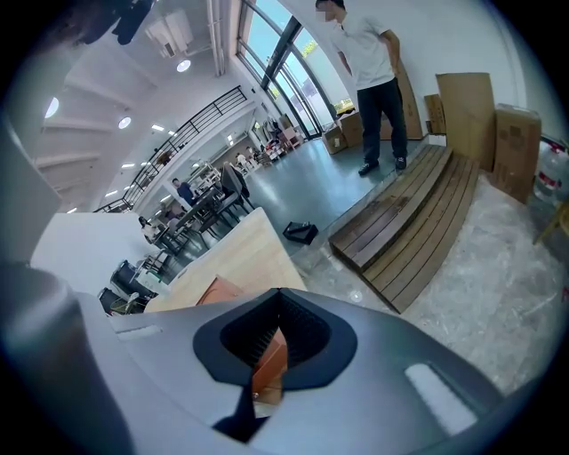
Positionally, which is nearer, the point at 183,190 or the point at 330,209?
the point at 330,209

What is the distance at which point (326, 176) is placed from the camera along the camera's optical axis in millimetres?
1581

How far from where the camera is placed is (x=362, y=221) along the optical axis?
0.935 metres

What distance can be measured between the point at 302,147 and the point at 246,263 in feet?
13.320

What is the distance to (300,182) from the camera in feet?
6.206

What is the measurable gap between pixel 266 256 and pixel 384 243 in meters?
0.750

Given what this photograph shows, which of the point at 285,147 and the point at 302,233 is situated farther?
the point at 285,147

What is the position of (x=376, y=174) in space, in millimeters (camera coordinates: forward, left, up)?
(1059, -863, 459)

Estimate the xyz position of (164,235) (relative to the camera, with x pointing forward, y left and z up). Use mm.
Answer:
(2982, 3212, -294)

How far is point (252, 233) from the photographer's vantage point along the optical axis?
58.4 cm

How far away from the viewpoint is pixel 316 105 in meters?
2.667

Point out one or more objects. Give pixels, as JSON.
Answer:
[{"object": "person", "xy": [374, 71]}]

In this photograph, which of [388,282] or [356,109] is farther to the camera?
[356,109]

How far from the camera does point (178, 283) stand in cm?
67.5

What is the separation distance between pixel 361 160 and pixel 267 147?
3742 mm

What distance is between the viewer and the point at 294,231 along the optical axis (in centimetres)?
100.4

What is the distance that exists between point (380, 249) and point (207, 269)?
0.980 metres

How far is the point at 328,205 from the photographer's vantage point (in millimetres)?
1162
